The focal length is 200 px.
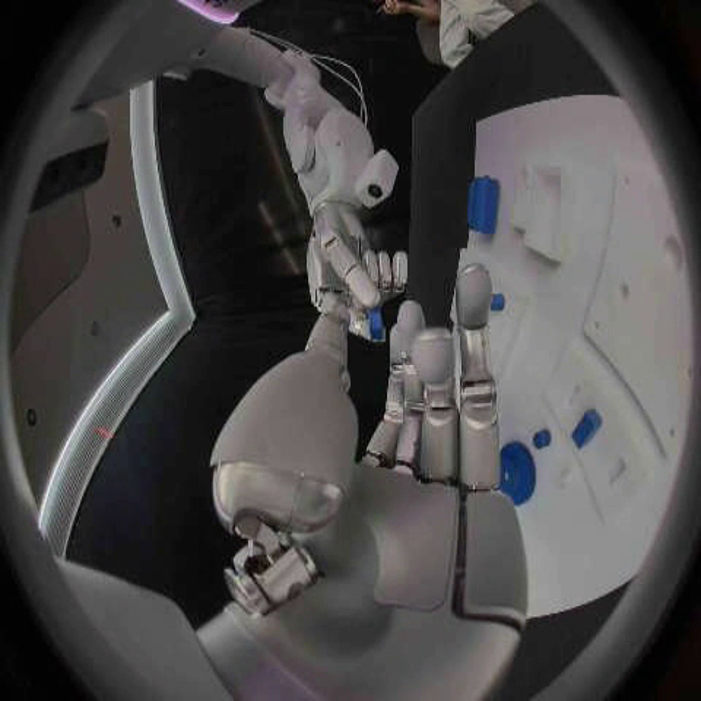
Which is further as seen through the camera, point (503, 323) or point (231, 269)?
point (231, 269)

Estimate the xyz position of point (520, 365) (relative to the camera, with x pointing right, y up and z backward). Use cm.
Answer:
(19.2, -1.3, -17.6)

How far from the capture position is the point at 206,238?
125.2cm

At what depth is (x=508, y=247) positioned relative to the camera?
0.18 meters

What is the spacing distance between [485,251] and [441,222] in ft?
0.63

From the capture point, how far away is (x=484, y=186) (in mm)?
173

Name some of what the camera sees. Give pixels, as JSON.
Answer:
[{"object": "board", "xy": [614, 218]}]

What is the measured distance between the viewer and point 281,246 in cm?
123.1

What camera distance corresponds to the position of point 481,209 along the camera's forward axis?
0.623 ft

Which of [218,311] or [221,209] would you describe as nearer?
[221,209]

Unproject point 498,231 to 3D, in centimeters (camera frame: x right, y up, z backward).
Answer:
(18.8, 12.4, -19.3)

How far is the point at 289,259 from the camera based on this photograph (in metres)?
1.29

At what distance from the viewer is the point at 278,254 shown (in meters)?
1.28

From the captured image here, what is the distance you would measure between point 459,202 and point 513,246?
16.5 centimetres

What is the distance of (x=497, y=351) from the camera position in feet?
0.70

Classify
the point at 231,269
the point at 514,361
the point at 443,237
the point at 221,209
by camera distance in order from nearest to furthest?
the point at 514,361 < the point at 443,237 < the point at 221,209 < the point at 231,269

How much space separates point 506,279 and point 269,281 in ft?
5.09

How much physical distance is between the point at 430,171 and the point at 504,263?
0.34m
